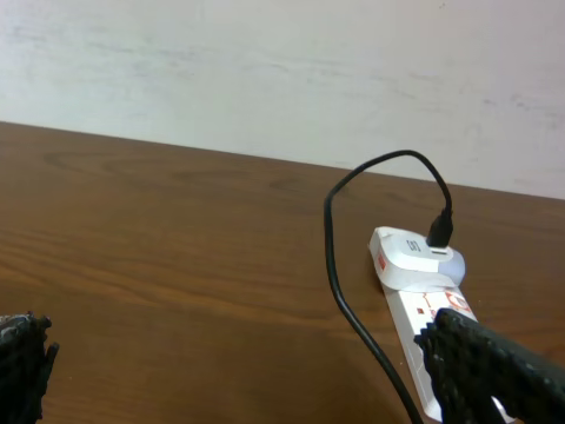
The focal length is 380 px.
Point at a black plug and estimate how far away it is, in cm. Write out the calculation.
Position in the image: (441, 227)
Opposite edges: (435, 247), (447, 210)
Size in pixels = sqrt((447 - 435)^2 + (247 - 210)^2) = 39 px
True size ≈ 3.4 cm
Distance = focal length * true size / size in pixels = 380 * 3.4 / 39 = 33.1 cm
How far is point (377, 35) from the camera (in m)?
0.52
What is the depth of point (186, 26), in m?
0.54
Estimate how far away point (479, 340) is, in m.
0.07
